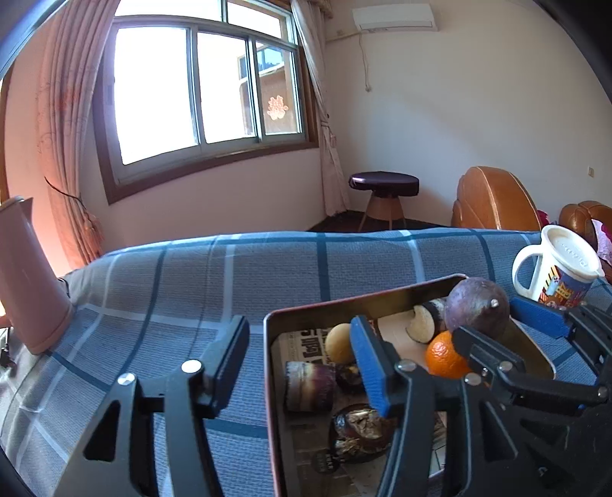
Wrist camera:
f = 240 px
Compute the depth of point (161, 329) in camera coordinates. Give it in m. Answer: It's 0.223 m away.
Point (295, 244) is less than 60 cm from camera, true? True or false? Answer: True.
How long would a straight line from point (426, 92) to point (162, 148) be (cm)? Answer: 219.2 cm or so.
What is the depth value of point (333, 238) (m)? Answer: That's 0.263 m.
